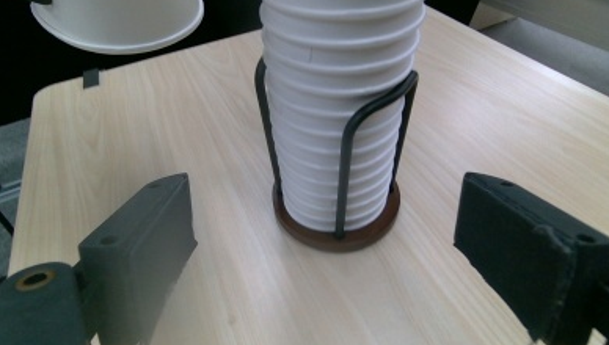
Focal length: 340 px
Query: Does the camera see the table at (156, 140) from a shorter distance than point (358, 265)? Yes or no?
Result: No
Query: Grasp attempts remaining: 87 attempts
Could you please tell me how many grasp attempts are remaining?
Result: 87 attempts
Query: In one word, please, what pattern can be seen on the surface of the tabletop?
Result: Woodgrain
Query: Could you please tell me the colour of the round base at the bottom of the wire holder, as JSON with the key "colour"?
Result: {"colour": "brown"}
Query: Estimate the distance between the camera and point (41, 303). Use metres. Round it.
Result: 0.05m
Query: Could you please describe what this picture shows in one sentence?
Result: A stack of white cups stands in a dark wire holder on a light table, with a dark gripper jaw on either side and part of another white object at the top left.
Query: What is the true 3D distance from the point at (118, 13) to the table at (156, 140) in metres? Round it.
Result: 0.23m
